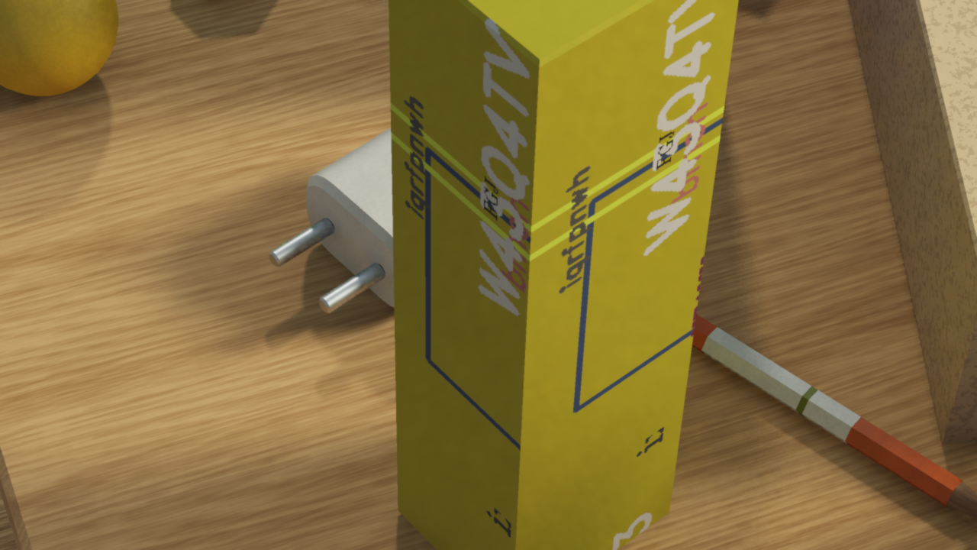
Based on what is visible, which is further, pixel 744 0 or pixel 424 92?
pixel 744 0

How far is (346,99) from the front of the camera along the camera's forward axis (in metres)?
0.610

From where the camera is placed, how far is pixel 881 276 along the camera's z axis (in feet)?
1.880

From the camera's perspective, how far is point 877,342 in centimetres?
55.9

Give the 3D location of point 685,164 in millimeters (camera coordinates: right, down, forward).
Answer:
(37, -20, 431)

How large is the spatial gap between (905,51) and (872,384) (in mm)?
83

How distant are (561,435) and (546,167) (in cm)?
8.4

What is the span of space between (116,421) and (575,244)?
162 millimetres

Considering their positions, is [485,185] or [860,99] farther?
[860,99]

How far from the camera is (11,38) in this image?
0.581 m

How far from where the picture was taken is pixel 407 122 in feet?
1.392

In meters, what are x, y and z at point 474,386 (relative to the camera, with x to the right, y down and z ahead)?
(-0.003, 0.022, 0.458)

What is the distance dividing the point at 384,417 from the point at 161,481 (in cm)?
5.4

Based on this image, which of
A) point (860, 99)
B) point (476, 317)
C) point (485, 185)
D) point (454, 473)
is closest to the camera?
point (485, 185)

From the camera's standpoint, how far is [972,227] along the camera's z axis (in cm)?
50.9

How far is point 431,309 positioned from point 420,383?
1.08 inches

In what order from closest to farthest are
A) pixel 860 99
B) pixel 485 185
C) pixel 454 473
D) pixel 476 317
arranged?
pixel 485 185, pixel 476 317, pixel 454 473, pixel 860 99

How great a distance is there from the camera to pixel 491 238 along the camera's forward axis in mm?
421

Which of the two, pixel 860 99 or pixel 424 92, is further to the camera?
pixel 860 99

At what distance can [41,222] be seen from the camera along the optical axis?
580mm

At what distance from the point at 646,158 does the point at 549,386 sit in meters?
0.054

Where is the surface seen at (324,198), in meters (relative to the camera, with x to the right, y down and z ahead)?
(-0.040, -0.018, 0.559)

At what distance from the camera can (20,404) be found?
542 millimetres
